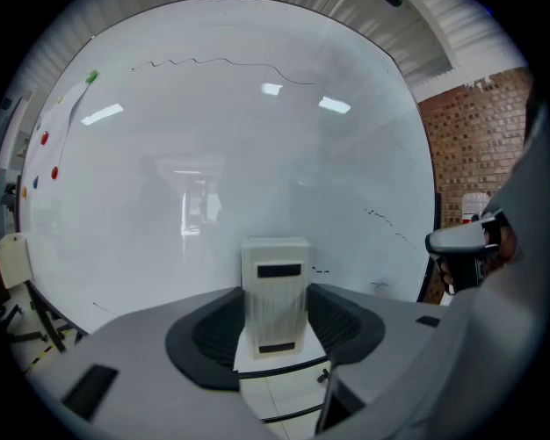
Need depth of the surface at (322,217) from the camera. (in millimeters)
Answer:
About 140 millimeters
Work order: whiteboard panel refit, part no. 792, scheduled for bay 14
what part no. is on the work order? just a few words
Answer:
part no. 792
Which one's further back, the surface at (350,273) or the eraser @ (276,294)?
Answer:
The surface at (350,273)
How far is the surface at (237,234) from where the picture was taken in millimeters?
Answer:
About 121 millimeters
How far away does the board @ (214,155) sit from the point where this was shot in millimeters?
Answer:
About 111 millimeters
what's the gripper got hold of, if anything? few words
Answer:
a white block with dark strips
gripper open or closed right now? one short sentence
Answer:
It's partly open, with its jaws closed around an object.
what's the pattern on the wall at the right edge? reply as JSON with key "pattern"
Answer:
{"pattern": "brick"}
